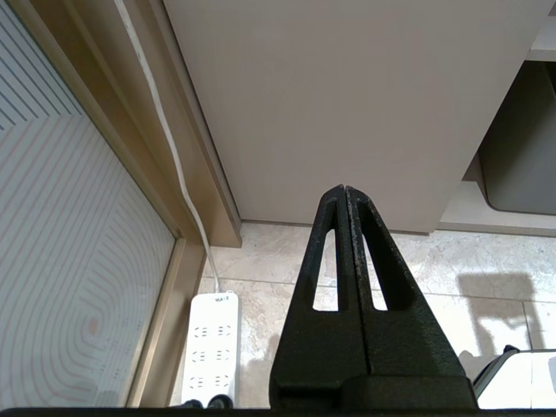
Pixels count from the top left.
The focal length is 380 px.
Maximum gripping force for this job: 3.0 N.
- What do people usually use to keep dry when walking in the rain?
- An umbrella or a raincoat
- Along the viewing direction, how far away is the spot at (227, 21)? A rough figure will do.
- The spot at (227, 21) appears at a camera distance of 43 centimeters.
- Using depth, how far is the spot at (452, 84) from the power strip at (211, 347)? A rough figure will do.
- The distance from the spot at (452, 84) to the power strip at (211, 347) is 57 centimeters.
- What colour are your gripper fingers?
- My gripper fingers are black.
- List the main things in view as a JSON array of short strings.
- ["gripper fingers", "power strip", "cable", "tiled floor", "patterned panel", "tan frame", "plain greyish-beige panel"]
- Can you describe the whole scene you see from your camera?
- I'm looking down at a light tiled floor beside a plain greyish-beige panel, with a patterned, frosted-looking panel in a tan frame on the left. A power strip lies on the floor with its cable running up along the frame. My gripper's fingers point into the middle of the view, and shadows fall on the floor at the right.
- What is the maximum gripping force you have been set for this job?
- 3.0 N
